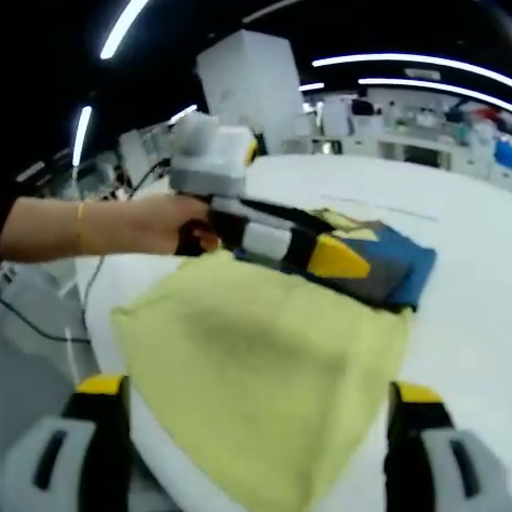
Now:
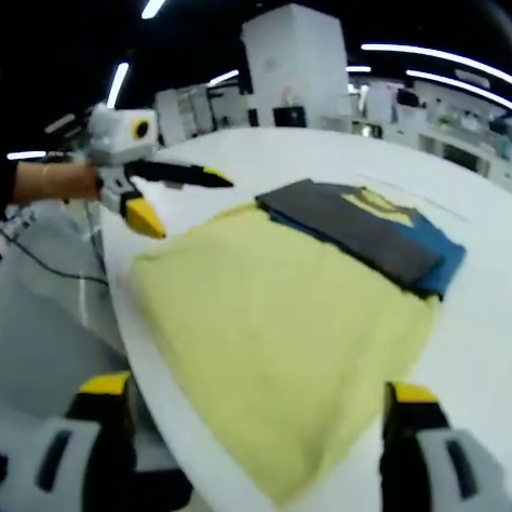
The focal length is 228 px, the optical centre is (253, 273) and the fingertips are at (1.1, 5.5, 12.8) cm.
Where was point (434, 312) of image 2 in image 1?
[409, 325]
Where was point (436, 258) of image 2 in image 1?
[406, 268]
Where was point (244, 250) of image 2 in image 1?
[213, 293]
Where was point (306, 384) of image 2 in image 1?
[288, 417]
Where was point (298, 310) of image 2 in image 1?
[271, 347]
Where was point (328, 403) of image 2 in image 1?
[314, 430]
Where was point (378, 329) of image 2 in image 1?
[353, 354]
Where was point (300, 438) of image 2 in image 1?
[290, 468]
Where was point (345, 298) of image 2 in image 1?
[315, 328]
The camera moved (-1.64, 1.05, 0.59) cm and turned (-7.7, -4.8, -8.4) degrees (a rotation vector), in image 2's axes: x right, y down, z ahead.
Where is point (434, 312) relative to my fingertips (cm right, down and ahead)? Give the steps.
Match in image 1: (409, 325)
Lens distortion: too large to triangulate
Depth by eye ≈ 17.4 cm
Right of the camera ≈ 18.2 cm
Down from the camera ≈ 4.0 cm
From the fingertips = (right, down, depth) − fingertips = (18.2, 4.0, 17.4) − (1.1, 5.5, 12.8) = (17.1, -1.5, 4.6) cm
Between the fingers? no
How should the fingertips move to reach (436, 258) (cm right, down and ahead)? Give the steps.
Match in image 1: (406, 268)
Lens distortion: too large to triangulate
Depth by eye ≈ 22.1 cm
Right of the camera ≈ 23.3 cm
Down from the camera ≈ -1.9 cm
From the fingertips = (right, down, depth) − fingertips = (23.3, -1.9, 22.1) − (1.1, 5.5, 12.8) = (22.2, -7.4, 9.3) cm
Between the fingers? no
